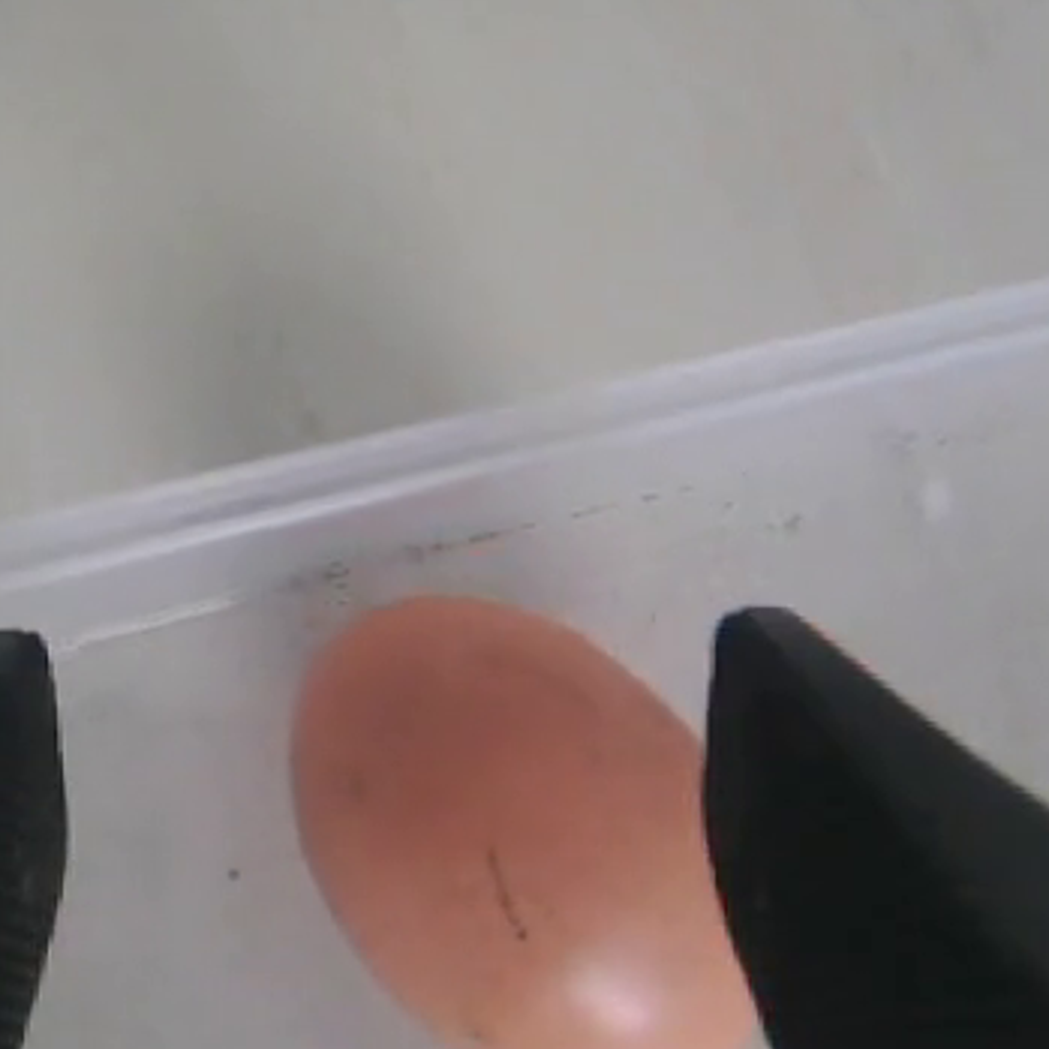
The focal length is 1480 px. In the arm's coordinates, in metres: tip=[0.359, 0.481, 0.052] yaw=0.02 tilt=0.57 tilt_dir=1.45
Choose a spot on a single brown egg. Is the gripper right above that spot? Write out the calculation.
Single brown egg: at (512, 840)
Where the gripper would land: (337, 709)
Gap right in the picture ≈ 0.016 m
Gap up in the picture ≈ -0.011 m
Picture right, in the arm's axes = (cos(yaw), sin(yaw)) = (cos(0.02), sin(0.02)) = (1.000, 0.020)
Picture up, in the arm's axes = (-sin(yaw), cos(yaw)) = (-0.020, 1.000)
Move = gap right × picture right + gap up × picture up = 0.016 × (1.000, 0.020) + (-0.011) × (-0.020, 1.000) = (0.016, -0.011) m
Goal = tip + move = (0.359, 0.481) + (0.016, -0.011) = (0.375, 0.470) m
Length of the move = √(0.016² + (-0.011)²) = 0.019 m
Lined up (within 0.02 m)? 0.019 < 0.02, so yes
